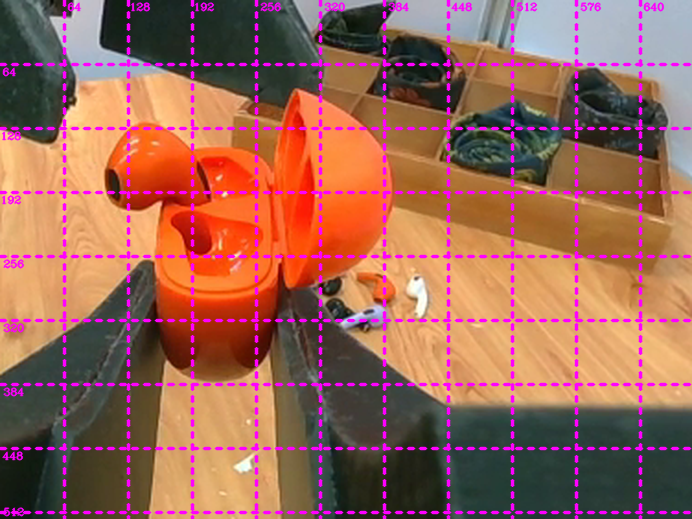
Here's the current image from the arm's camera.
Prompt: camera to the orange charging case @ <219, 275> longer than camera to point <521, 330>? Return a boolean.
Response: False

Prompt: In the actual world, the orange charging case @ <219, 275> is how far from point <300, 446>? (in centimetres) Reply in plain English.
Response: My estimate is 4cm.

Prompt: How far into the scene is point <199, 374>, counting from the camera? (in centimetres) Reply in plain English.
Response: I'd say 12cm.

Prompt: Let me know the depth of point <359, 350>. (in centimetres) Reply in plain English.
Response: Somewhere near 10cm.

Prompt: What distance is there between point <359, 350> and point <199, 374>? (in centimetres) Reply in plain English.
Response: My estimate is 3cm.

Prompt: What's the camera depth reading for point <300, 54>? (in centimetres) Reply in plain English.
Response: About 17cm from the camera.

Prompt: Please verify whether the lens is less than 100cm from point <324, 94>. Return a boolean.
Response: True

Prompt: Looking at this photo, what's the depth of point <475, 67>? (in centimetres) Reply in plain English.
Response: Its depth is about 73cm.

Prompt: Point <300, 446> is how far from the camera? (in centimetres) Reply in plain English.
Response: 8cm from the camera.

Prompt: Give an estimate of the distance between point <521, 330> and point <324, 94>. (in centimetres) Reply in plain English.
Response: I get 28cm.

